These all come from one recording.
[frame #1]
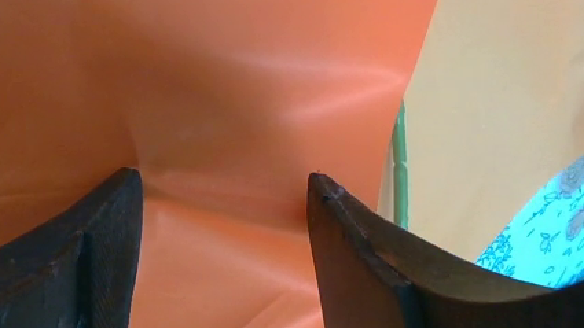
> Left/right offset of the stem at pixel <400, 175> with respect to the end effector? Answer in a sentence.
Taken left-right from the claw, the stem at pixel <400, 175> is located 2.8 inches right.
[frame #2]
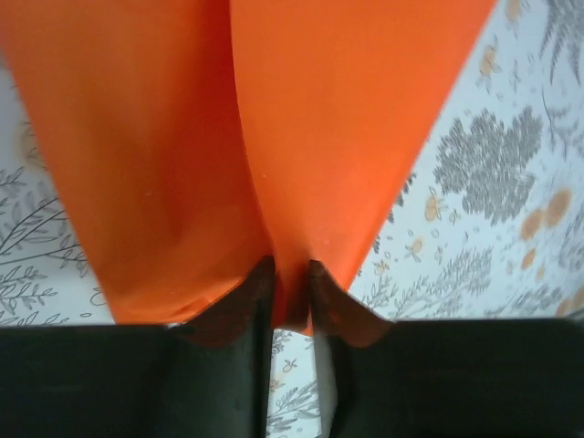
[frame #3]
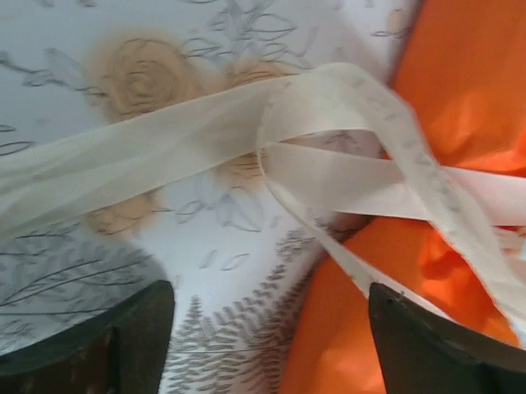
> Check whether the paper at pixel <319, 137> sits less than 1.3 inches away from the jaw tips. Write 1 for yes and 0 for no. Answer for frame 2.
0
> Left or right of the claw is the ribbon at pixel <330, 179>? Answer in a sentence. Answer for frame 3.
With the gripper as reference, the ribbon at pixel <330, 179> sits to the right.
